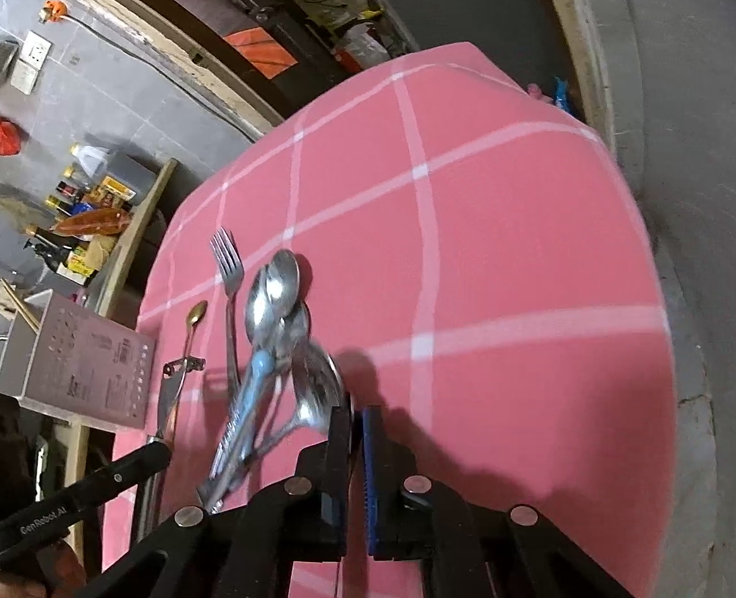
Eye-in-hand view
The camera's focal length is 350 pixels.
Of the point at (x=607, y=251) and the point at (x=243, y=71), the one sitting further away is the point at (x=243, y=71).
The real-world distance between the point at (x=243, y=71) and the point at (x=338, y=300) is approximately twenty-nine inches.
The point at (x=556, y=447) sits four inches from the camera.
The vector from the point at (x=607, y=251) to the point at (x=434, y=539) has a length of five inches.
